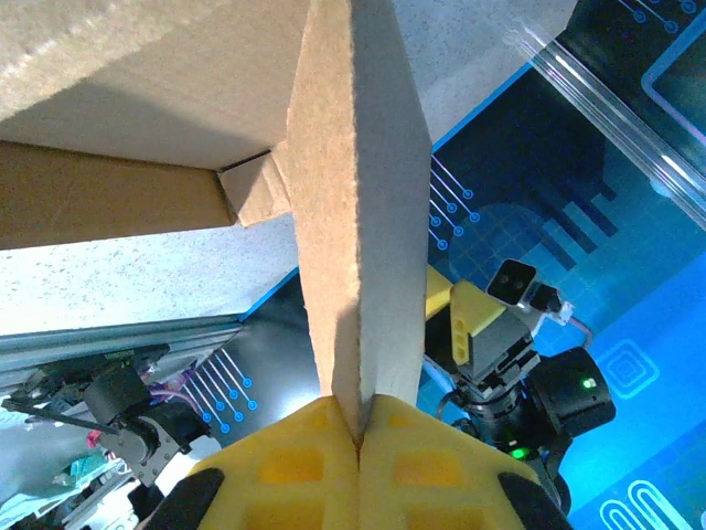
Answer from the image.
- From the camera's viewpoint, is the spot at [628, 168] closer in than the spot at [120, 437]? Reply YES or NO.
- NO.
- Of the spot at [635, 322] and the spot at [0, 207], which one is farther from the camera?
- The spot at [635, 322].
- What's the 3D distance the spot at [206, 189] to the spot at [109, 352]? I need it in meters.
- 0.304 m.
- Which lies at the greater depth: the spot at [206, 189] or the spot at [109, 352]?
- The spot at [109, 352].
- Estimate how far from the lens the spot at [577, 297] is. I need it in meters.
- 0.710 m.
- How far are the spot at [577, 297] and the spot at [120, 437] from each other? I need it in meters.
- 0.686 m.
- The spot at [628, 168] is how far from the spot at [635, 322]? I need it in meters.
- 0.254 m.
